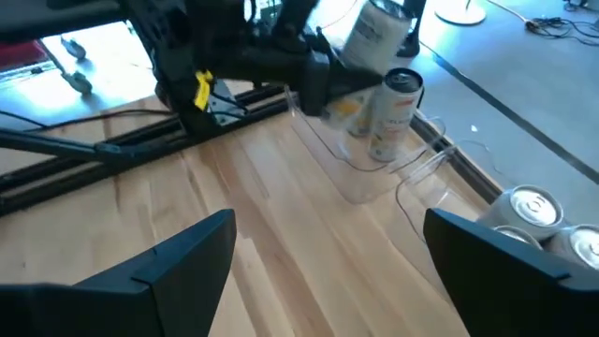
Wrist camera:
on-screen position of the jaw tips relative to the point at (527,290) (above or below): above
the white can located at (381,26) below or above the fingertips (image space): above
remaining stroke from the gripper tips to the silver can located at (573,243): 17.7 cm
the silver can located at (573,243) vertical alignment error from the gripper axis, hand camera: down 13.1 cm
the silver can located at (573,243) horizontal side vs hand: right
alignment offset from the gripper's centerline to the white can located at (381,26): right 7.1 cm; up 8.5 cm
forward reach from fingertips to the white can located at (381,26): 26.4 cm
